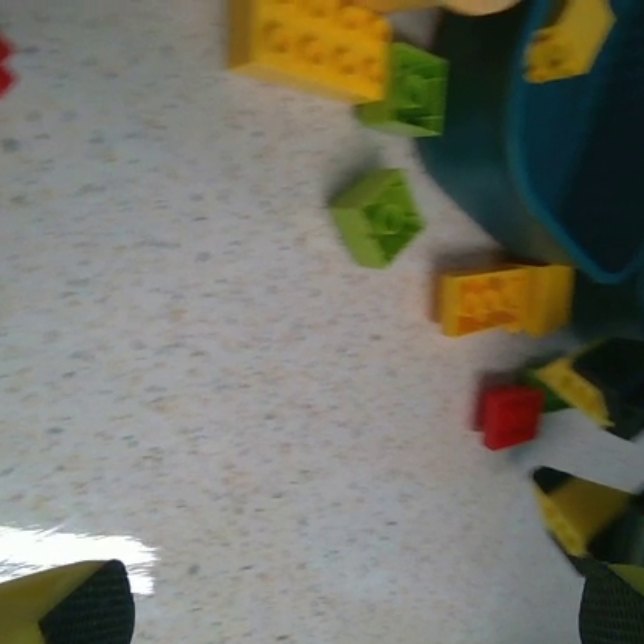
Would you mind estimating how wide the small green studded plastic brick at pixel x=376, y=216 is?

Maybe 36 millimeters.

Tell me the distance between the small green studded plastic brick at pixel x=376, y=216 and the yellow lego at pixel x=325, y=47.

Roughly 68 millimeters.

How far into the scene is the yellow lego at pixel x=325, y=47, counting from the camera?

225 millimeters from the camera.

